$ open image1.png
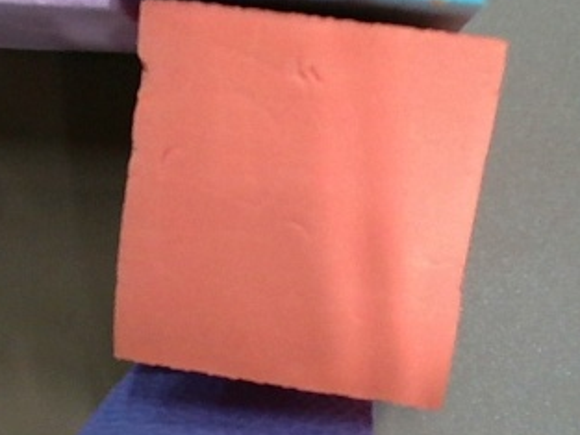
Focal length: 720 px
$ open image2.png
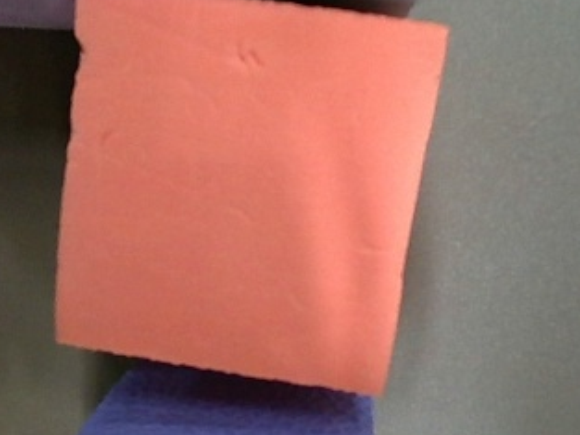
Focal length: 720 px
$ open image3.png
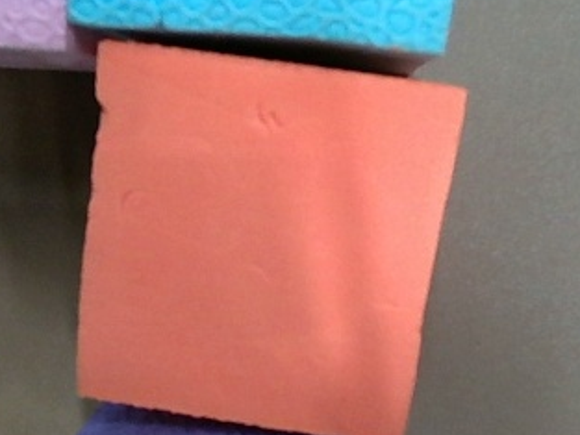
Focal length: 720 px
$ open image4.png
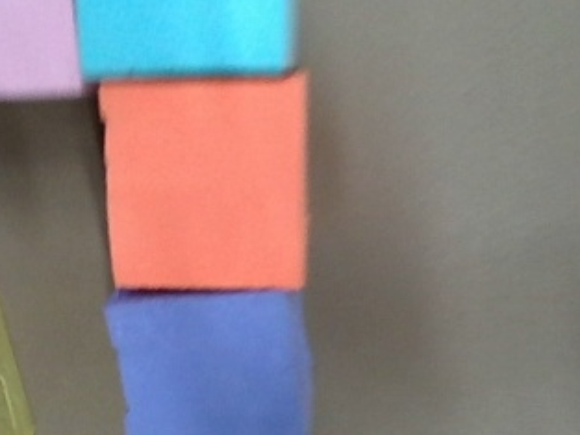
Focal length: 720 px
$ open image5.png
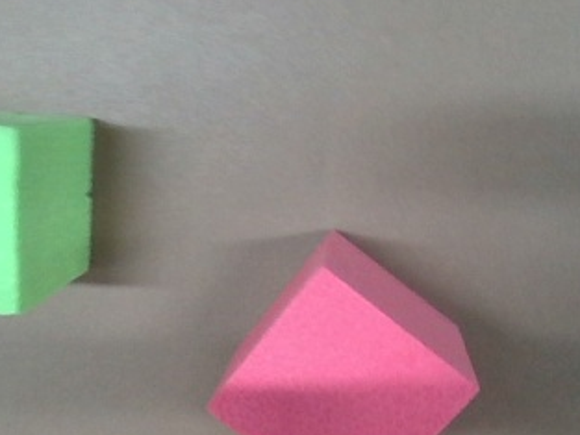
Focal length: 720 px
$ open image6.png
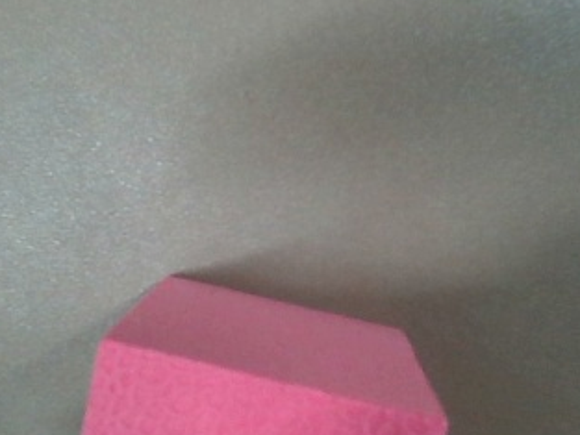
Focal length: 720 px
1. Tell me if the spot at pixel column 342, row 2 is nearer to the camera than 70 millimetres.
no
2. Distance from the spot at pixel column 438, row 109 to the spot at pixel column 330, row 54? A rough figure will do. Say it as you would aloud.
twenty-eight millimetres
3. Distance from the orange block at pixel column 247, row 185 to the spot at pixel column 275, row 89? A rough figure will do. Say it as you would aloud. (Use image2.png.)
sixteen millimetres
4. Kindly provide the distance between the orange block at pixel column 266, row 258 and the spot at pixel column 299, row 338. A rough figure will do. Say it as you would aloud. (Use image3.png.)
fifteen millimetres
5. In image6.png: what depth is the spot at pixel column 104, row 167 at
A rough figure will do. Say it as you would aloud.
one hundred seventy-two millimetres
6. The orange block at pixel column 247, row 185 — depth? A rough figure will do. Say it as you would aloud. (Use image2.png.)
one hundred sixteen millimetres
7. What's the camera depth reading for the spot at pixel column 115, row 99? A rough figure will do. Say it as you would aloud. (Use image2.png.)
one hundred fifteen millimetres
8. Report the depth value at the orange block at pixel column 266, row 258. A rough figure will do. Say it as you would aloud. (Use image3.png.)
one hundred seventeen millimetres
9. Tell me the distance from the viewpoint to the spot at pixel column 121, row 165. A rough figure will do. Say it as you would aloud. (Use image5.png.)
two hundred seventy millimetres
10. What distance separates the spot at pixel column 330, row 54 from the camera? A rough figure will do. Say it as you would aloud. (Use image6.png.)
one hundred sixty-seven millimetres
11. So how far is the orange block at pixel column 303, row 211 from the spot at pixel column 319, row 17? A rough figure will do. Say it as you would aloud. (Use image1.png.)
thirty millimetres
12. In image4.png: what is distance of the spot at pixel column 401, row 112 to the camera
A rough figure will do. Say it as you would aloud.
two hundred sixty-one millimetres
